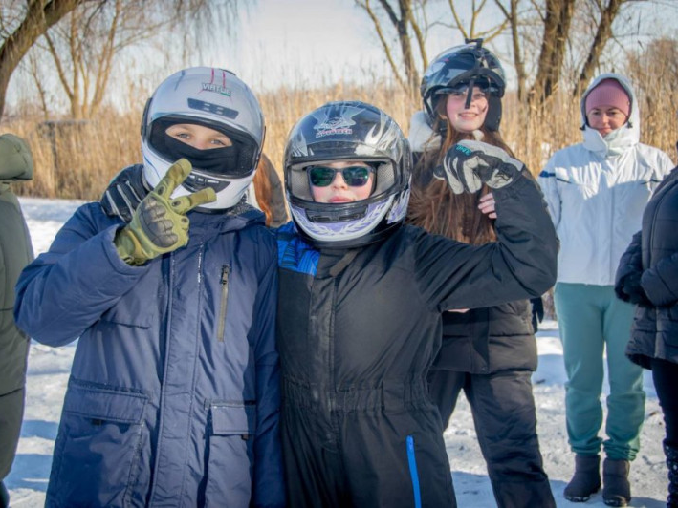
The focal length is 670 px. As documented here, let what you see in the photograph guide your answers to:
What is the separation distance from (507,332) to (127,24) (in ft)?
38.2

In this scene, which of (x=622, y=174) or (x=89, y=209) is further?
(x=622, y=174)

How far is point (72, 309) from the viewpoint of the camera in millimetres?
1632

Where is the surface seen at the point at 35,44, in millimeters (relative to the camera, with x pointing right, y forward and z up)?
(-4702, 10525, 3256)

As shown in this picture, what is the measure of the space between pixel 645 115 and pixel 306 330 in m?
5.76

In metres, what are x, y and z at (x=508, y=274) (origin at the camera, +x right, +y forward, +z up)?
(0.47, 1.86, -0.06)

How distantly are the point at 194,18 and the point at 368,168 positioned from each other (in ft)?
26.8

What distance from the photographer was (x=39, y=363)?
5.38 m

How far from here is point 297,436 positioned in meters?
1.92

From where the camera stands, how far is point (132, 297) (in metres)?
1.76

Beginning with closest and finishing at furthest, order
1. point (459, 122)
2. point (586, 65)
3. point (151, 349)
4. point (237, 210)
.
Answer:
1. point (151, 349)
2. point (237, 210)
3. point (459, 122)
4. point (586, 65)

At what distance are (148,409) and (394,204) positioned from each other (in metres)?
0.97

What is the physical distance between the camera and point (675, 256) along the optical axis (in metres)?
2.85

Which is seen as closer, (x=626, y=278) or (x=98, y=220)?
(x=98, y=220)

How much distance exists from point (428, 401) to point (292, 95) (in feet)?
24.2

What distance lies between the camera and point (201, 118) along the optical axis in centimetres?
201

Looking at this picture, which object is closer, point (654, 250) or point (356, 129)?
point (356, 129)

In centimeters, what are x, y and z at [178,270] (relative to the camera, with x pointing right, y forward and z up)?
(-43, 179, -4)

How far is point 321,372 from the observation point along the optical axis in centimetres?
190

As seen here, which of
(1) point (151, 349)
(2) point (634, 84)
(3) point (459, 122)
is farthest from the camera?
(2) point (634, 84)

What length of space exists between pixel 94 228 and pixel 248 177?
1.62 feet

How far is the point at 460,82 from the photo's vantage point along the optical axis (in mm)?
2979

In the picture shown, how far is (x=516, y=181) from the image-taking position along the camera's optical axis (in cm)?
189
